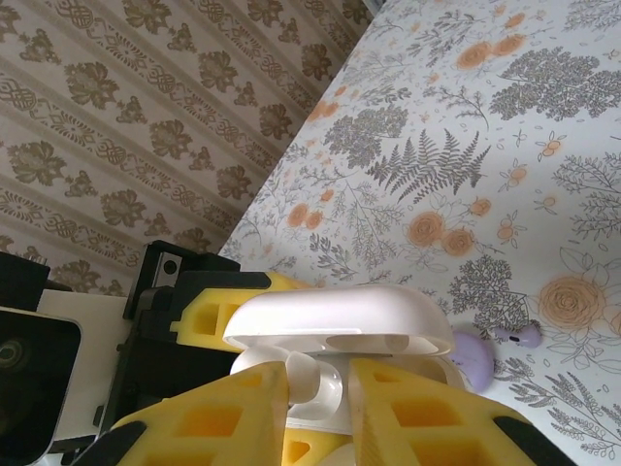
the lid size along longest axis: 53 millimetres
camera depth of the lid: 84 millimetres
